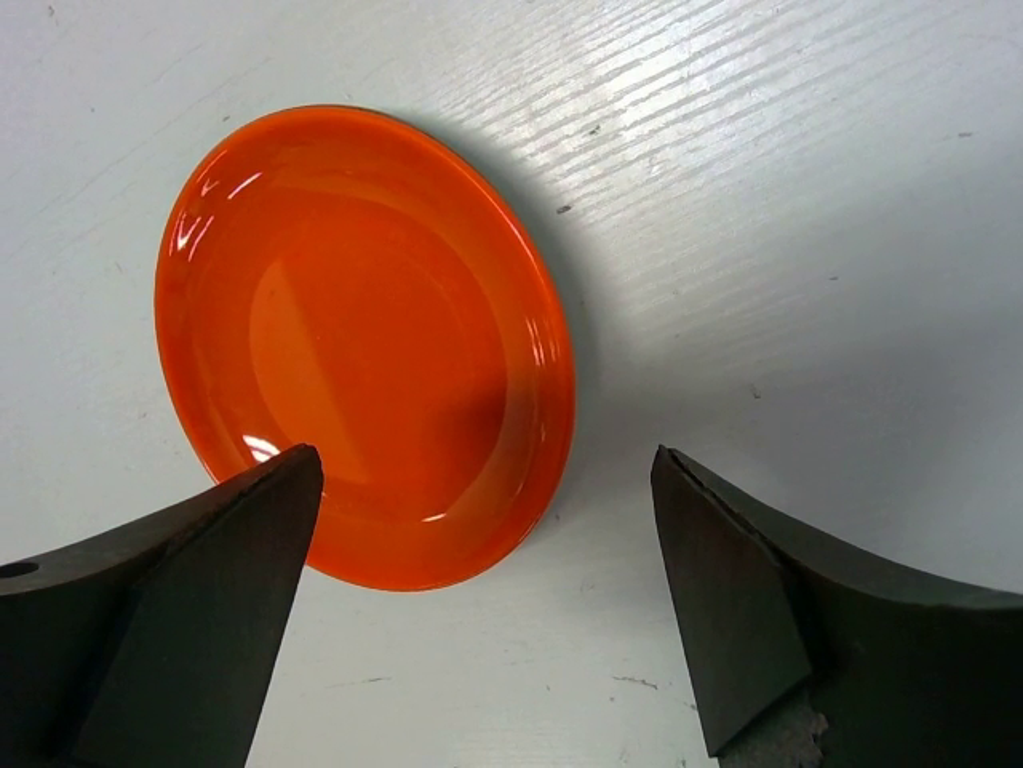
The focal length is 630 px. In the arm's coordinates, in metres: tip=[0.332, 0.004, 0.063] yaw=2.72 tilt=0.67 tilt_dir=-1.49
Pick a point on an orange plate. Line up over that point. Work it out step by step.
Orange plate: at (357, 303)
Spot straight below the gripper: (534, 416)
Error right in the image ≈ -0.064 m
Error up in the image ≈ 0.027 m
Image right, in the arm's axes = (cos(yaw), sin(yaw)) = (cos(2.72), sin(2.72)) = (-0.912, 0.409)
Image up, in the arm's axes = (-sin(yaw), cos(yaw)) = (-0.409, -0.912)
Move = error right × image right + error up × image up = -0.064 × (-0.912, 0.409) + 0.027 × (-0.409, -0.912) = (0.047, -0.051) m
Goal = tip + move = (0.332, 0.004) + (0.047, -0.051) = (0.379, -0.047) m
Length of the move = √(0.047² + (-0.051)²) = 0.069 m
Lined up before moving (within 0.02 m)? 0.069 ≥ 0.02, so no
